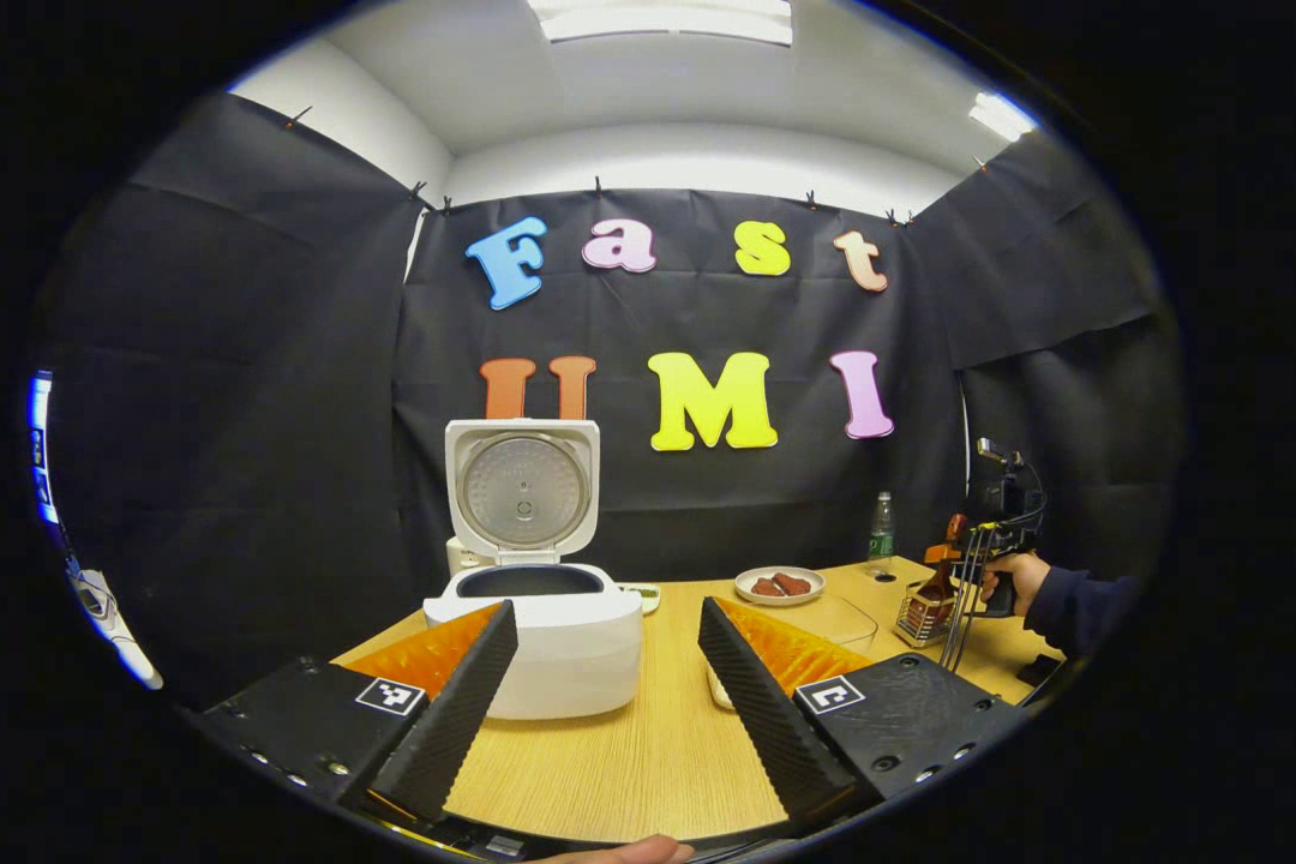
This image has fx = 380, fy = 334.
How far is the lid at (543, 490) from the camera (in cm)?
57.3
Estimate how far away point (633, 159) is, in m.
1.063
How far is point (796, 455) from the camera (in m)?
0.909
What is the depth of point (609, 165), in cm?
106.2
